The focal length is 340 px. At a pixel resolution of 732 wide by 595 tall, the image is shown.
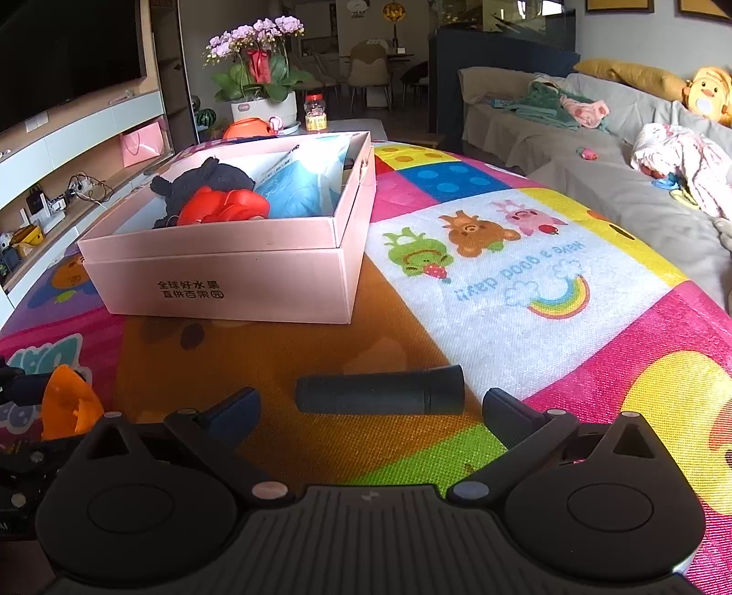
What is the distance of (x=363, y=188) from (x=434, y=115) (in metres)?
2.20

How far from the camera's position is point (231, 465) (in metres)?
0.06

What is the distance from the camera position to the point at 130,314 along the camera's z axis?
0.686 feet

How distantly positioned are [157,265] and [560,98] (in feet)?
5.56

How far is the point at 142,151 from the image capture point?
1821 millimetres

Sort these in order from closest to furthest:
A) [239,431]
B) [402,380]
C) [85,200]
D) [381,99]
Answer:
[239,431] → [402,380] → [85,200] → [381,99]

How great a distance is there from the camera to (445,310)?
0.663 ft

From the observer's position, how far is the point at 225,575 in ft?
0.10

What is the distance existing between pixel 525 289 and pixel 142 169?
237.0 centimetres

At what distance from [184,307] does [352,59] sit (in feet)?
12.82

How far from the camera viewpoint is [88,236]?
0.18 meters

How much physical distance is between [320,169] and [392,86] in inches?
158.21

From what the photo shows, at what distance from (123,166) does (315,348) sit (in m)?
2.60

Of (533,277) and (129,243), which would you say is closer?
(129,243)

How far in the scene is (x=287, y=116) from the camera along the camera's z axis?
1.06 meters

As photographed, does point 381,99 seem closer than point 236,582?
No

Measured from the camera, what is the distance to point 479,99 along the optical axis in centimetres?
151.4

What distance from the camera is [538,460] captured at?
0.07 metres

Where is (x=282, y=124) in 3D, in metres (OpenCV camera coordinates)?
(-0.298, -0.622, 1.014)

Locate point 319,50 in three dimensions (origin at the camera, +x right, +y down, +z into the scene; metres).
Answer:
(-0.796, -4.005, 4.152)

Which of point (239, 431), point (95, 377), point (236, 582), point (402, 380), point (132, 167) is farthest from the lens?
point (132, 167)

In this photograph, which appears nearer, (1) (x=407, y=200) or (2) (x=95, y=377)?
(2) (x=95, y=377)

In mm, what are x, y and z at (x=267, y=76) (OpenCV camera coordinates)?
(-372, -837, 988)
